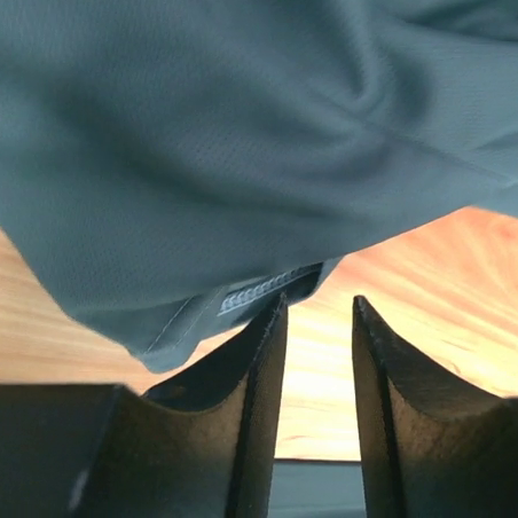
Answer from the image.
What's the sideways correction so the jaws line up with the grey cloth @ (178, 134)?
left by 1.3 in
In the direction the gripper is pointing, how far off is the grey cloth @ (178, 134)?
approx. 0.3 in
